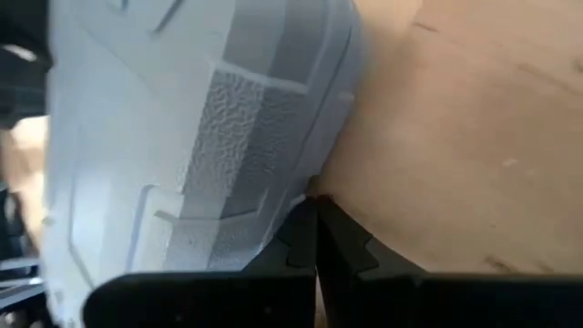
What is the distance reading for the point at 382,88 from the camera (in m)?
0.098

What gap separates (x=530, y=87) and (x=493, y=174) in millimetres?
24

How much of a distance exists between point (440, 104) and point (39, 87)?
0.182 meters

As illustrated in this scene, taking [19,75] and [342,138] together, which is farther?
[19,75]

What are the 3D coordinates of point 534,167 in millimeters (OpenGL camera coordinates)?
(62, -1, -76)

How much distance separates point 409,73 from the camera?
3.61 inches

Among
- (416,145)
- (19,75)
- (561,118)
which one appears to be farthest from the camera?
(19,75)

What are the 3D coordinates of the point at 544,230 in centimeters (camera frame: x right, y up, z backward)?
(6.5, -1.7, -7.6)

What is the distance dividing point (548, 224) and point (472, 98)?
0.124 ft

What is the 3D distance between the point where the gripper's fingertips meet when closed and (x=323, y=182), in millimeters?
14

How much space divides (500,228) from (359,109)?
55 mm

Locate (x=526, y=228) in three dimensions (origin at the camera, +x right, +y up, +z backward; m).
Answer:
(0.062, -0.017, -0.078)

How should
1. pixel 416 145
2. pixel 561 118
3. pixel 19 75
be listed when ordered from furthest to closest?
pixel 19 75, pixel 416 145, pixel 561 118

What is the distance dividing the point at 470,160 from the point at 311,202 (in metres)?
0.049

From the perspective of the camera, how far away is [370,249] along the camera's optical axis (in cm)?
6.8

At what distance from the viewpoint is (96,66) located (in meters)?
0.110

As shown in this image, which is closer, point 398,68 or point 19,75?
point 398,68

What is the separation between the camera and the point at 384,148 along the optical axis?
3.93 inches

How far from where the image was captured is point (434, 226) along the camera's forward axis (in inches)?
3.66

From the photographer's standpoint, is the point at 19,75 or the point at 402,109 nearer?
the point at 402,109

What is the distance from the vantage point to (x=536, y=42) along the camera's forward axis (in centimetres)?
7.2

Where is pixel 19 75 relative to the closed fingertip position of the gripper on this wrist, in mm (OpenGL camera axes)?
(-141, 61, -31)

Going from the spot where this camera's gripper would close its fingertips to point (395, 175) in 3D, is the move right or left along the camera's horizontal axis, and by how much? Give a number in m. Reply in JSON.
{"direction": "right", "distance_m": 0.023}

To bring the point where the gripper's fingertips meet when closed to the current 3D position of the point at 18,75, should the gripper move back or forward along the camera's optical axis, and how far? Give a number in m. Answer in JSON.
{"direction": "forward", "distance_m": 0.031}

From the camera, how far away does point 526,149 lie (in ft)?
0.250

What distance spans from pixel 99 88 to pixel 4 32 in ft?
0.238

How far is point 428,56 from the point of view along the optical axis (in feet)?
0.288
